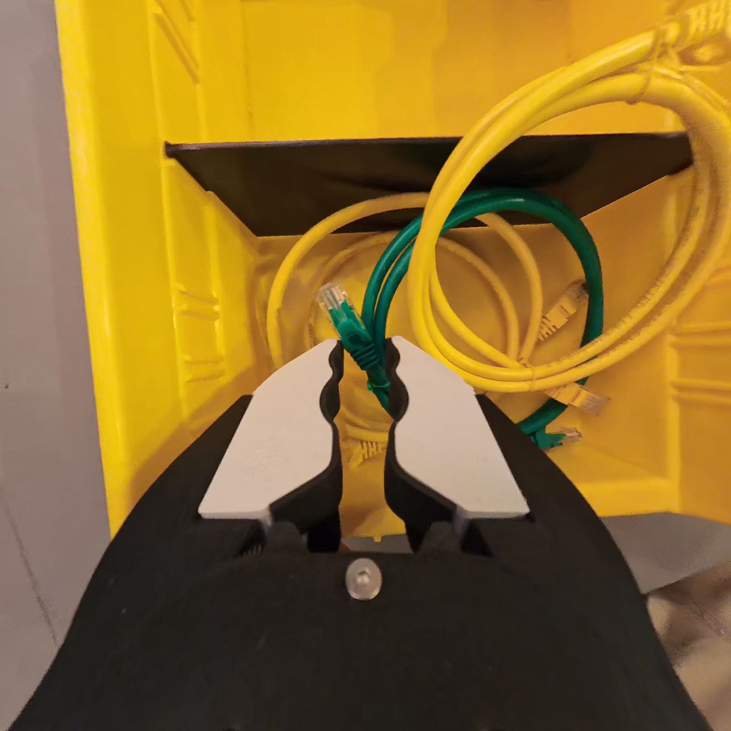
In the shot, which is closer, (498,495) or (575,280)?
(498,495)

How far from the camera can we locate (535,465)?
7.2cm

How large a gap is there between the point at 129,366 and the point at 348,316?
71 mm

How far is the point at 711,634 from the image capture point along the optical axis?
0.214 m

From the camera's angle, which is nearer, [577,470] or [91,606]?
[91,606]

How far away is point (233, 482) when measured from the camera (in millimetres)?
68

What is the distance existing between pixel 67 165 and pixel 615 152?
0.876ft

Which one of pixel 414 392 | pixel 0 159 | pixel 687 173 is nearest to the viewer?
pixel 414 392

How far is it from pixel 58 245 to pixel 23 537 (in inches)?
6.64

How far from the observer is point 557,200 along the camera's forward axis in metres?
0.131

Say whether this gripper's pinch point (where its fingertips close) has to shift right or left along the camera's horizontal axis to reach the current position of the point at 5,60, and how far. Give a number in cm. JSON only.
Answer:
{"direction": "left", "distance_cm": 19.8}

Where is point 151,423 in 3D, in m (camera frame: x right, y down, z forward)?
(-0.063, 0.017, 0.090)

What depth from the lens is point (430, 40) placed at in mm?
175

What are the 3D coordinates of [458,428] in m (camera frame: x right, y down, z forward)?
(0.025, 0.017, 0.082)

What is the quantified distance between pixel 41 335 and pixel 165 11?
6.70 inches

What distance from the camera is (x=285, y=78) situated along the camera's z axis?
0.170 metres

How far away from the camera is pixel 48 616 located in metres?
0.178

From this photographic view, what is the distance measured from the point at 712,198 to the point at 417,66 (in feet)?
0.524

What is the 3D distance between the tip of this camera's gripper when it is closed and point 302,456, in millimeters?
78

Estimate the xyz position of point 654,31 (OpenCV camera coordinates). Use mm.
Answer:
(76, -88, 81)

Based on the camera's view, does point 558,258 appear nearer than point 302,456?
No

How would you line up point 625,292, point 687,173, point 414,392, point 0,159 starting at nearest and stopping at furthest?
1. point 414,392
2. point 687,173
3. point 625,292
4. point 0,159

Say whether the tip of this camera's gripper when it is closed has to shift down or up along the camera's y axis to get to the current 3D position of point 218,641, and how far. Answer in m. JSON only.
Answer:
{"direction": "down", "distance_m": 0.048}

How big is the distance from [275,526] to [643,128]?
0.679 ft

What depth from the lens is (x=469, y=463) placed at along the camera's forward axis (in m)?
0.072

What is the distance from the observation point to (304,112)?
0.172m

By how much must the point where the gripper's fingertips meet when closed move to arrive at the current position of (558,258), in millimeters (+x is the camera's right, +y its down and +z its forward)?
(112, -52, 35)
